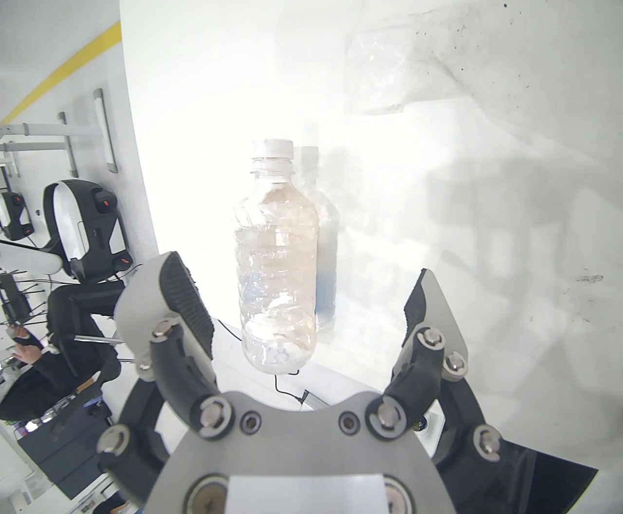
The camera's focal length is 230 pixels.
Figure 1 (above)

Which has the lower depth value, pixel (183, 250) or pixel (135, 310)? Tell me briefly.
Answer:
Comparing pixel (183, 250) with pixel (135, 310), the nearer to the camera is pixel (135, 310).
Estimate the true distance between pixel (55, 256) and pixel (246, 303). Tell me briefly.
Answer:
Taking depth into account, pixel (55, 256) and pixel (246, 303) are 1.898 m apart.
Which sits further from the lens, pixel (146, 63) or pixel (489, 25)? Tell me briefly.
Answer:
Between pixel (146, 63) and pixel (489, 25), the one that lies farther from the camera is pixel (146, 63).
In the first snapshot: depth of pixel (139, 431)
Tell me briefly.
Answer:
Along the camera's viewing axis, pixel (139, 431) is 0.063 m out.
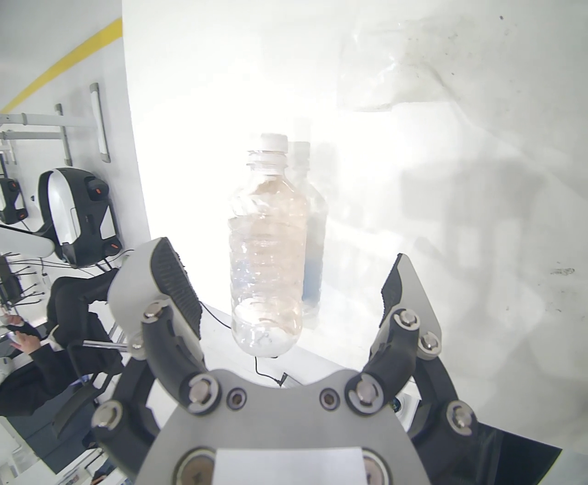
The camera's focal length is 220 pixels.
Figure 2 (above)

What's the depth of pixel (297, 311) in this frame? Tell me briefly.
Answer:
Pixel (297, 311) appears at a camera distance of 0.193 m.
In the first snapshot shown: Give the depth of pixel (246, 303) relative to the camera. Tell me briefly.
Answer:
The camera is separated from pixel (246, 303) by 0.183 m.
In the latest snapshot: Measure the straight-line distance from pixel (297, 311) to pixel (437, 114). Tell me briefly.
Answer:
Going straight from pixel (297, 311) to pixel (437, 114) covers 0.174 m.
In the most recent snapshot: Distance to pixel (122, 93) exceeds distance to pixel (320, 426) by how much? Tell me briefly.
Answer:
Subtracting the depth of pixel (320, 426) from that of pixel (122, 93) gives 1.089 m.
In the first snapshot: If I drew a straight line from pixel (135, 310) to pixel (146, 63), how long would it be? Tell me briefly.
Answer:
The direct distance between pixel (135, 310) and pixel (146, 63) works out to 0.288 m.
